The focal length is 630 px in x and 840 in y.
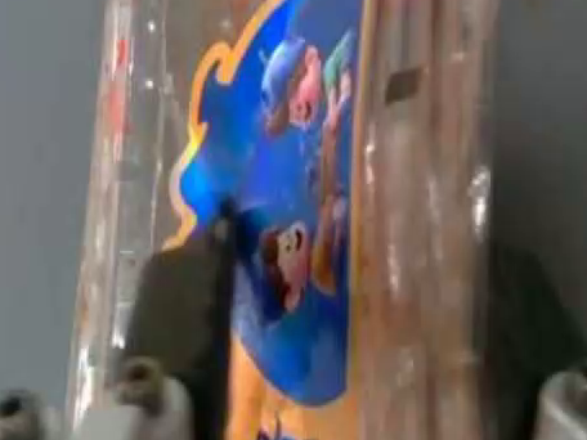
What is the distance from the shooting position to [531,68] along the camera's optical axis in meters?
0.12

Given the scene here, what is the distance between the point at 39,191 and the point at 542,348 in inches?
6.71

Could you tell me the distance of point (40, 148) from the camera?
21.3 centimetres

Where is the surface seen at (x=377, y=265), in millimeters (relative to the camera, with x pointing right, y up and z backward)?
(16, -7, -119)

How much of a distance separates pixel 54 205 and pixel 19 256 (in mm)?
21

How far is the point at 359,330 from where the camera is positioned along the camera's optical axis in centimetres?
11.8

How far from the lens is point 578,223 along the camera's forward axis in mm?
113

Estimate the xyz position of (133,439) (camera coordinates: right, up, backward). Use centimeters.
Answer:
(-2.0, -2.0, -7.5)

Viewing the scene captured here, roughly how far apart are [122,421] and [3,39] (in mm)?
198

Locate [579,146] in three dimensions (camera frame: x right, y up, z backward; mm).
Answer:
(52, 10, -115)

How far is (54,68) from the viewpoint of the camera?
21.4cm

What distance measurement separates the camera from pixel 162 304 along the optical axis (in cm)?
10.6

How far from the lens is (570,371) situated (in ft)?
0.29

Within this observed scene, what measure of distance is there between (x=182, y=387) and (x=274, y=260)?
1.39 inches

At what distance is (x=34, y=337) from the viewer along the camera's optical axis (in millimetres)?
200

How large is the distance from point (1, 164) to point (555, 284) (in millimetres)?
192

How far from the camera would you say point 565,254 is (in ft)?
0.37
